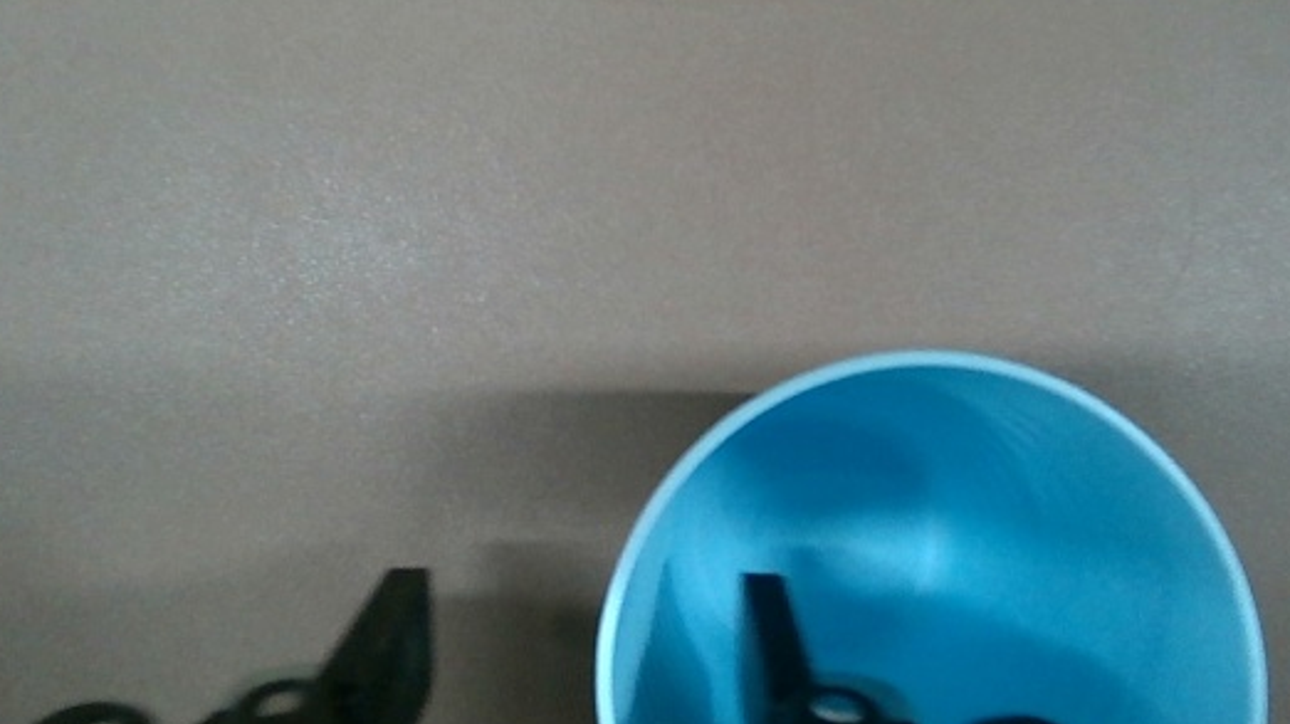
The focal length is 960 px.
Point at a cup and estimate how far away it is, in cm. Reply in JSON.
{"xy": [984, 539], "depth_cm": 16.9}
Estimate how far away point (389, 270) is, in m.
0.196
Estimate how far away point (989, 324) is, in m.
0.194
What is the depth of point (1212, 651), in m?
0.113
